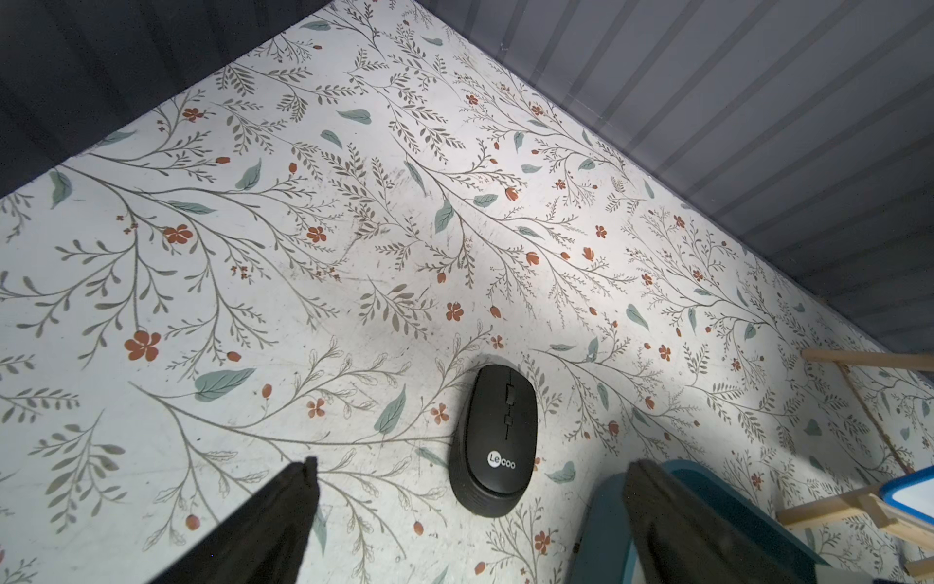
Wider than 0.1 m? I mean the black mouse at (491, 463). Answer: No.
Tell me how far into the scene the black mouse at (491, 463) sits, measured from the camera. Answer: ~22.0 cm.
